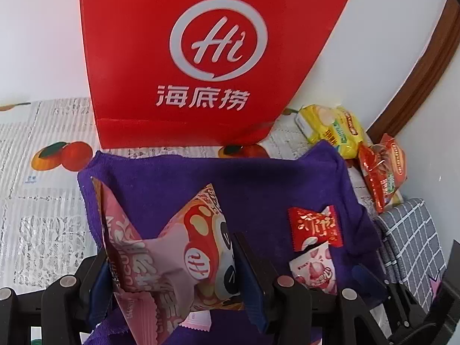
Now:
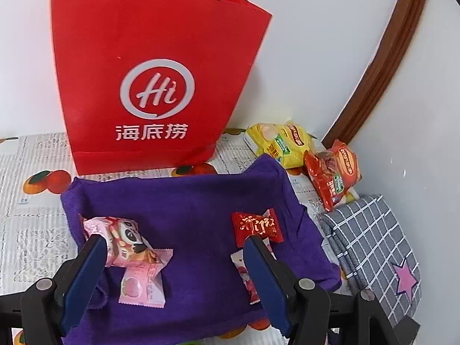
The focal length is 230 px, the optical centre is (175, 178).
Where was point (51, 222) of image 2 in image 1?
[63, 208]
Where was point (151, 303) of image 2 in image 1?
[191, 324]
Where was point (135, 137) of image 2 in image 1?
[181, 103]
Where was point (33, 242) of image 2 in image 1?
[39, 233]
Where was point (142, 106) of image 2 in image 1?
[196, 61]
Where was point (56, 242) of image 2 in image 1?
[69, 235]
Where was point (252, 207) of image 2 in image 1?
[309, 202]
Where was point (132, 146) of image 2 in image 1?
[175, 115]
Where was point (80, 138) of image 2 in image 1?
[108, 101]
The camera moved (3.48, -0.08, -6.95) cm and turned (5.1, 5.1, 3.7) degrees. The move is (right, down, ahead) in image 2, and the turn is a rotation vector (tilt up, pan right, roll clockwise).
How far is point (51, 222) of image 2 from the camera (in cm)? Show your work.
Same point in image 1: (63, 208)
Lens distortion: too large to triangulate
Estimated depth ≈ 27.9 cm
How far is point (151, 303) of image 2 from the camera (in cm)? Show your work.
Same point in image 1: (191, 324)
Lens distortion: too large to triangulate
Estimated depth ≈ 22.4 cm
